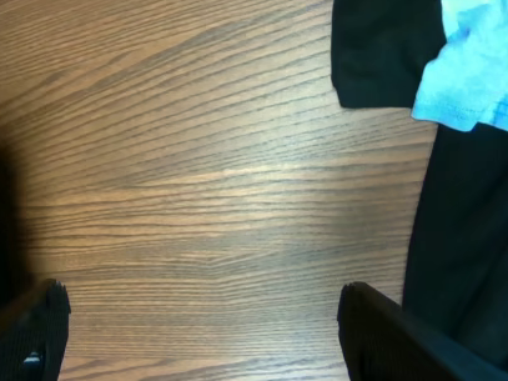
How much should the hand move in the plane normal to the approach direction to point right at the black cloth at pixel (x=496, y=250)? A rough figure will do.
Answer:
202 mm to the right, 104 mm down
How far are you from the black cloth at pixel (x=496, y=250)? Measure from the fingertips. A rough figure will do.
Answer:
~275 mm
